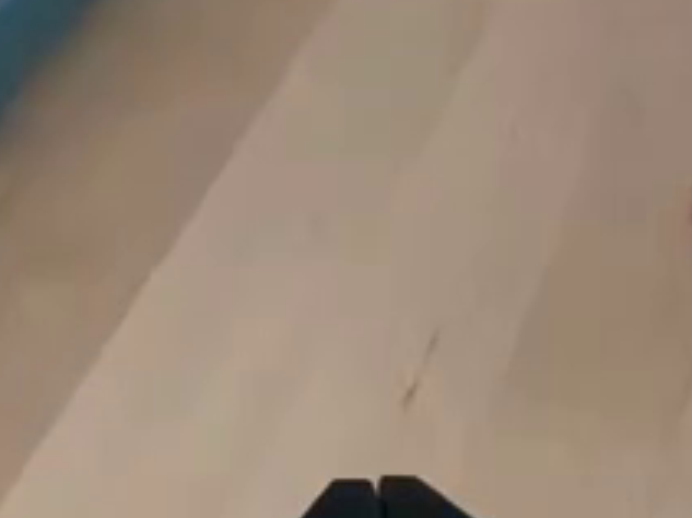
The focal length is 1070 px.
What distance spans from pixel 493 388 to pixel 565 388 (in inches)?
0.76

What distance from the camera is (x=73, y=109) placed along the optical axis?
0.308 m

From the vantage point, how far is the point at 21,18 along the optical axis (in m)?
0.274

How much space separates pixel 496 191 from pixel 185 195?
3.55 inches

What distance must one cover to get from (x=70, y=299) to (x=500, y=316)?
0.114 meters

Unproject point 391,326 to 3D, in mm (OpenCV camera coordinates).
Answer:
(11, 18, 283)

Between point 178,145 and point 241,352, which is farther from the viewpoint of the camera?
point 178,145

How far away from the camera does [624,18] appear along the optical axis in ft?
1.204

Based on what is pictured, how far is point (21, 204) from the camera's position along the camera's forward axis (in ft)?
0.939

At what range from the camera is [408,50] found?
1.125 feet

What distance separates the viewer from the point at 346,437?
26.2 centimetres

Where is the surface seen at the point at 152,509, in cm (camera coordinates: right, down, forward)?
(-4.6, 5.9, 24.3)

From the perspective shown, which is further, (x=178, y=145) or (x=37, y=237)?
(x=178, y=145)

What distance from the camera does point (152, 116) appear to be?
0.311 metres

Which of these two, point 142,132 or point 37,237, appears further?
point 142,132

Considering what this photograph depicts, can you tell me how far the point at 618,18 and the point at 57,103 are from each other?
0.609 feet

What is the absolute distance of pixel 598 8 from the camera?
0.368 metres

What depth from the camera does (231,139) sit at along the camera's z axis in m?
0.311

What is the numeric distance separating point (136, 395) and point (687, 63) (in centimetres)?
21.2

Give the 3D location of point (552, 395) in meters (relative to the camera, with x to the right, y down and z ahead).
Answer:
(0.053, 0.036, 0.280)

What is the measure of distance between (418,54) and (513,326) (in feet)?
0.328
